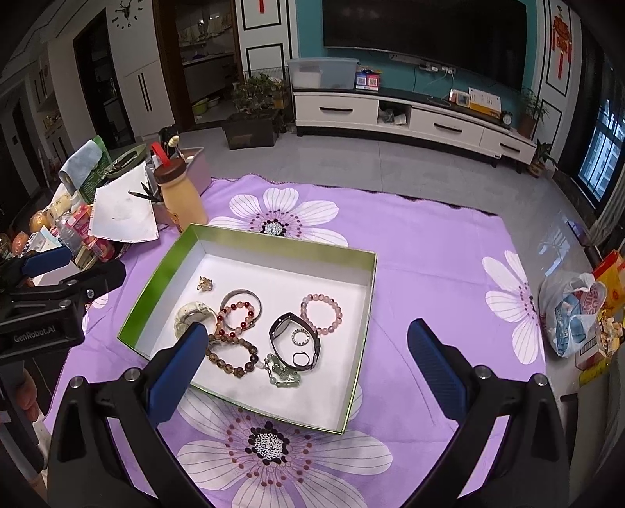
Point to a shallow green-rimmed box.
Answer:
<274, 245>
At which pixel can you see the black watch, and how far away, in m?
Answer:
<291, 339>, 0.289m
Say the depth of the purple flowered cloth at <430, 250>. (Unit: m) Reply in plain English.
Answer:
The distance between the lens and the purple flowered cloth at <430, 250> is 0.374m.
